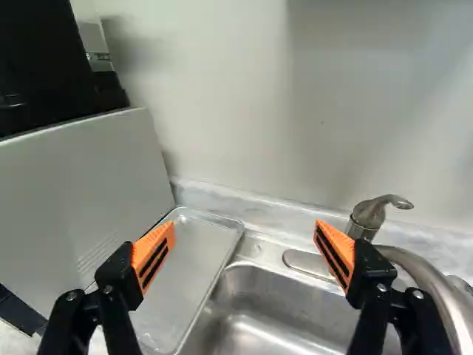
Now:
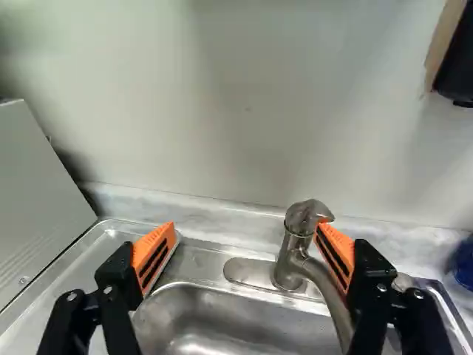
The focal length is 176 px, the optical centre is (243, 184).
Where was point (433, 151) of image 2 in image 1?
out of view
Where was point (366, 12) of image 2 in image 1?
[433, 56]
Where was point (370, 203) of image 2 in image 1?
[425, 211]
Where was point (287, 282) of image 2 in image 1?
hidden
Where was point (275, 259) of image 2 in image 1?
hidden
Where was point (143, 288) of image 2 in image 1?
on the gripper
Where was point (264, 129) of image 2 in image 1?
[333, 140]
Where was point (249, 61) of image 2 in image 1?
[331, 87]
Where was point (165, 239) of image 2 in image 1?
on the gripper
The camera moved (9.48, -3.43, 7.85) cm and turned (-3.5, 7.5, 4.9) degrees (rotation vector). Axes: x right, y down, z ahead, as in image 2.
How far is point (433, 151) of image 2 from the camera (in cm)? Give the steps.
Match in image 1: out of view, so can't triangulate
Depth ~ 27.3 cm
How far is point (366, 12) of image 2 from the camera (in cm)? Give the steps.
Match in image 1: (433, 56)
Lens distortion: too large to triangulate
Depth ~ 20.2 cm
